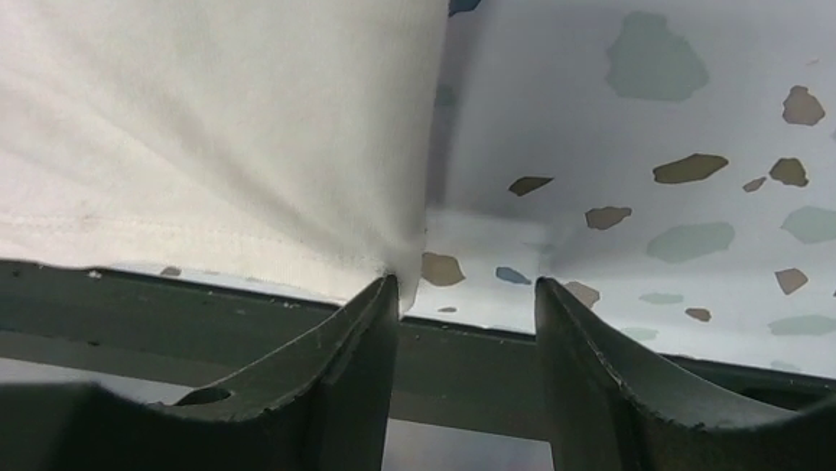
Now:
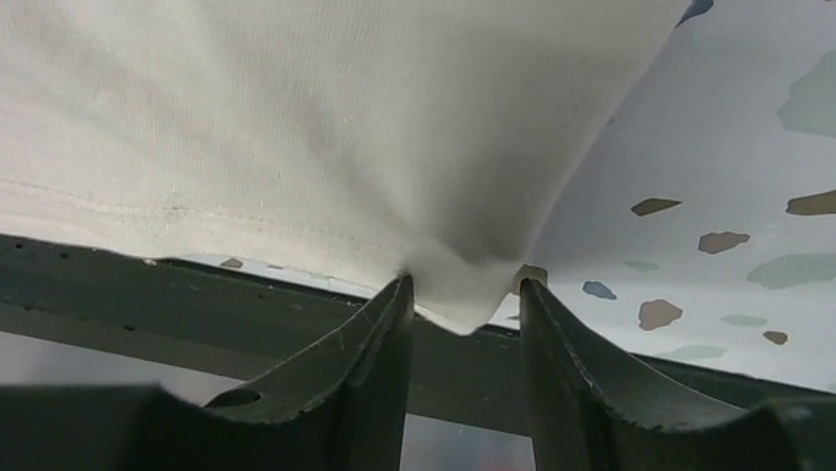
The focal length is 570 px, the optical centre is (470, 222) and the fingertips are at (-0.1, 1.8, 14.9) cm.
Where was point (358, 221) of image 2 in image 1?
[256, 219]
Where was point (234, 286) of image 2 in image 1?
[177, 294]
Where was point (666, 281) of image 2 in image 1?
[570, 261]
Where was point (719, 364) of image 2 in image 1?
[657, 347]
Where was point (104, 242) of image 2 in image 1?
[30, 253]
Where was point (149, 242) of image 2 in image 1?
[71, 251]
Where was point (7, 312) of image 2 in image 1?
out of view
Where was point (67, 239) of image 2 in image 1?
[4, 253]
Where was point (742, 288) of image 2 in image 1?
[646, 264]
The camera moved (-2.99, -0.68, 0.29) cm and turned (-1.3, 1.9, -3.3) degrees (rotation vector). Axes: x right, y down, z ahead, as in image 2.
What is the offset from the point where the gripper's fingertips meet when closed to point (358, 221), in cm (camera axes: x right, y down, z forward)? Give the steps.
In image 1: (256, 219)
Lens distortion: small
With the camera's turn undone = (256, 219) rotated by (1.3, -1.9, 3.3) degrees = (235, 193)
Shift in x = 235 - 358 = -123 px
Pixels from centre = 235 - 470 = -235 px
Depth = (focal length * move right - pixels from centre * move ahead) / shift = (570 * (-2.99) - (-235) * 0.29) / (-123) = (-1704.3 - (-68.15)) / (-123) = -1636.15 / (-123) = 13.3 cm
Right of the camera = (x - centre x) * depth / focal length = (358 - 470) * 13.3 / 570 = -2.6 cm
Down from the camera = (y - centre y) * depth / focal length = (221 - 222) * 13.3 / 570 = 0.0 cm
From the fingertips = (right, down, depth) - fingertips = (-2.6, 0.0, 13.3) - (-0.1, 1.8, 14.9) = (-2.5, -1.8, -1.6) cm
Between the fingers? no
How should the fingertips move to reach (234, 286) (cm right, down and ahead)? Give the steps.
In image 1: (177, 294)
Lens distortion: small
With the camera's turn undone = (177, 294) rotated by (1.3, -1.9, 3.3) degrees = (150, 264)
Shift in x = 150 - 234 = -84 px
Pixels from centre = 150 - 470 = -320 px
Depth = (focal length * move right - pixels from centre * move ahead) / shift = (570 * (-2.99) - (-320) * 0.29) / (-84) = (-1704.3 - (-92.8)) / (-84) = -1611.5 / (-84) = 19.2 cm
Right of the camera = (x - centre x) * depth / focal length = (234 - 470) * 19.2 / 570 = -7.9 cm
Down from the camera = (y - centre y) * depth / focal length = (286 - 222) * 19.2 / 570 = 2.2 cm
From the fingertips = (right, down, depth) - fingertips = (-7.9, 2.2, 19.2) - (-0.1, 1.8, 14.9) = (-7.8, 0.4, 4.3) cm
Between the fingers? no
